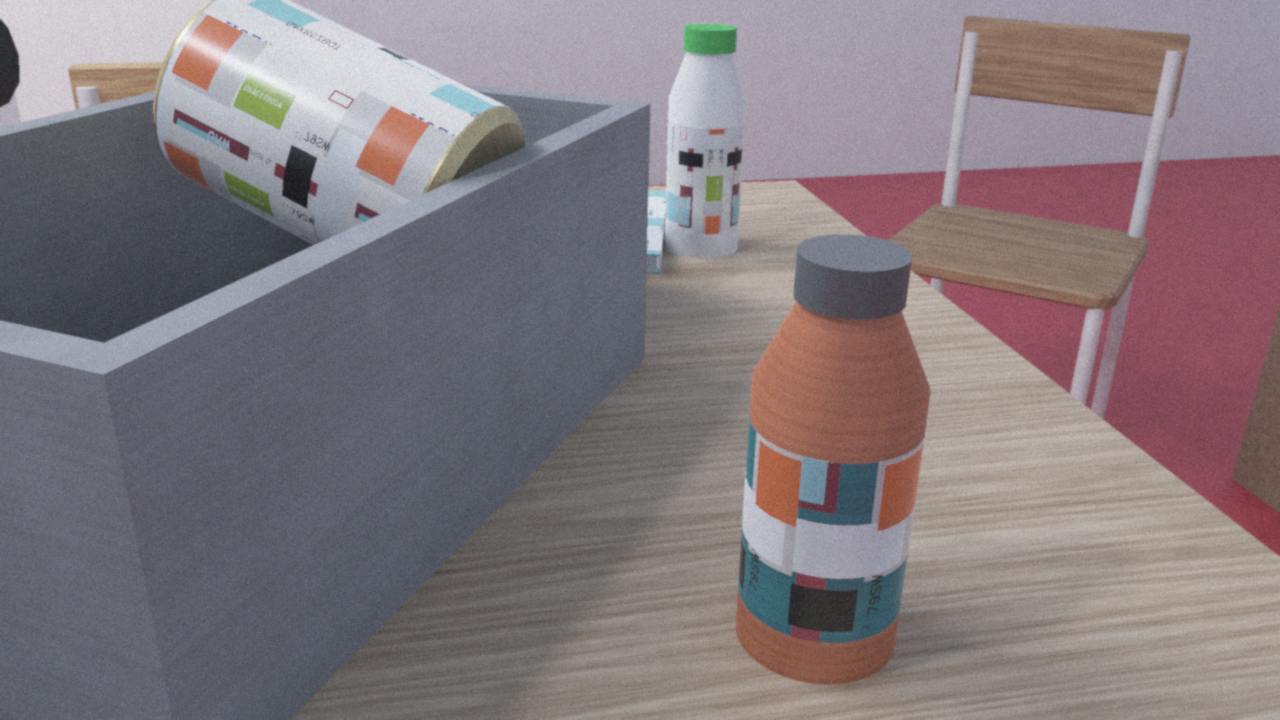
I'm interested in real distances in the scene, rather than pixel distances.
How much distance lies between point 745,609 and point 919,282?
13.66 inches

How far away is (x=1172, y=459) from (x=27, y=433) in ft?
8.02

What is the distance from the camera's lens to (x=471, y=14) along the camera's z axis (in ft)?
12.43

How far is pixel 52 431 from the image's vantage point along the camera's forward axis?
0.767 ft

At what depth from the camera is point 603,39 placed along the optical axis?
393.2 cm

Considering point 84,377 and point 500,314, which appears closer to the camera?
point 84,377

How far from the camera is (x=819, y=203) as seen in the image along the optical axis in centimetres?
77.0

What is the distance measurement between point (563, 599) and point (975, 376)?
0.25 m

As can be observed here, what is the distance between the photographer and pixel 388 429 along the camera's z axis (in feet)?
1.06

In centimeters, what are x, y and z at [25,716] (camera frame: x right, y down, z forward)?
(-15.6, 9.0, 28.1)

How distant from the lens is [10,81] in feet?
2.09

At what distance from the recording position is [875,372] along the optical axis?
28.6cm

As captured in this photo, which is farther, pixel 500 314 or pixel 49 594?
pixel 500 314

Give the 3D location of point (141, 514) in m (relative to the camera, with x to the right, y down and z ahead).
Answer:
(-0.107, 0.033, 0.237)

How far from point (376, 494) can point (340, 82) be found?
0.14m

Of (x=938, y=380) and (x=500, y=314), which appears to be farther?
(x=938, y=380)

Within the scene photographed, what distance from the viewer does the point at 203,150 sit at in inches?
14.75
